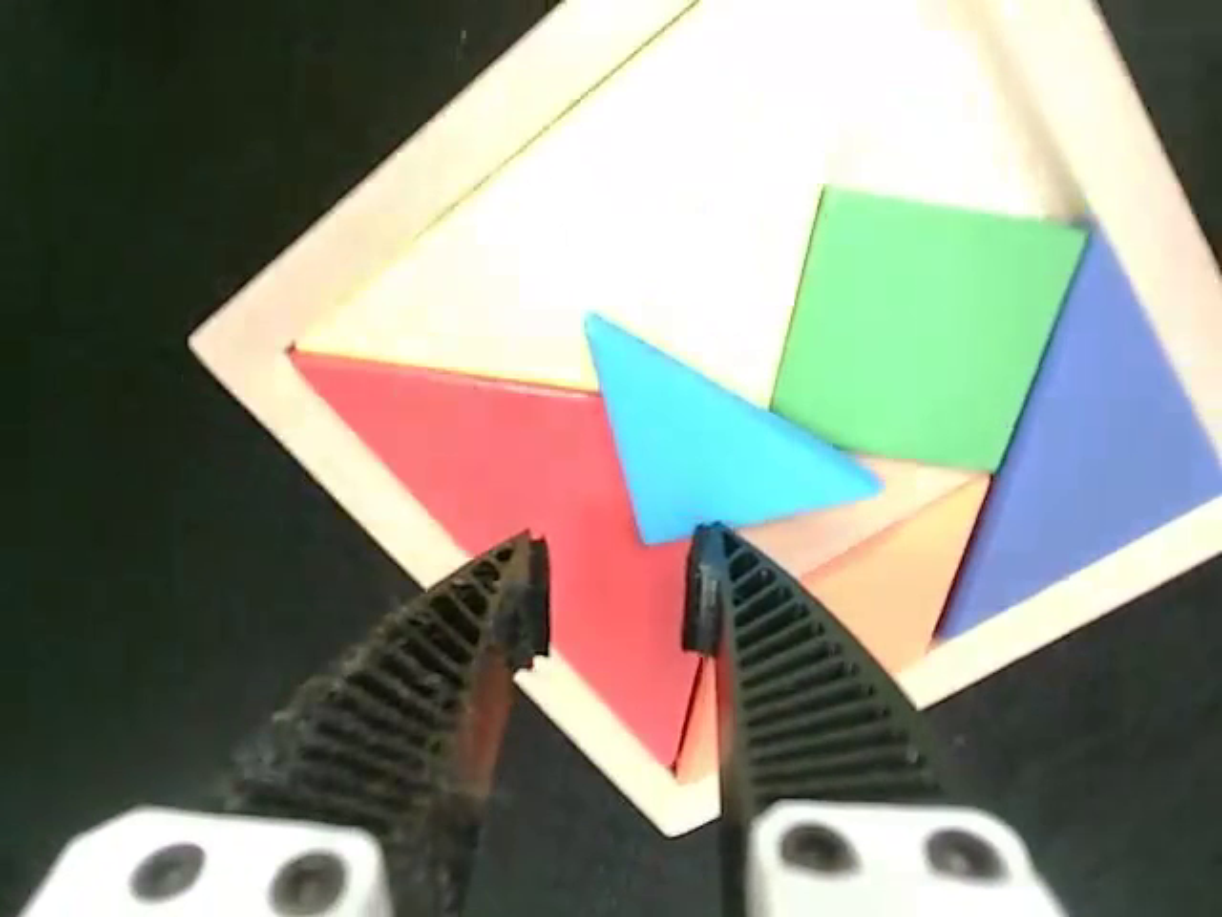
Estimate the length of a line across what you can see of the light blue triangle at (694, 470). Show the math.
Real span ≈ 2.7 cm
Edge pixels: (654, 544), (736, 396)
Apparent span = √((736 − 654)² + (544 − 396)²) = 169 px
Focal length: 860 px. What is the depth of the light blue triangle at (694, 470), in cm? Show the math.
Distance = focal length × real span ÷ apparent span = 860 × 2.7 ÷ 169 = 13.7 cm
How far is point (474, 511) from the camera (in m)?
0.14
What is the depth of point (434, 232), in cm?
11.9
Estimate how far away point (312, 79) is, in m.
0.12
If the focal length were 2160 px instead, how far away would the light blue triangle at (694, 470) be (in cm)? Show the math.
Distance = focal length × real span ÷ apparent span = 2160 × 2.7 ÷ 169 = 34.5 cm
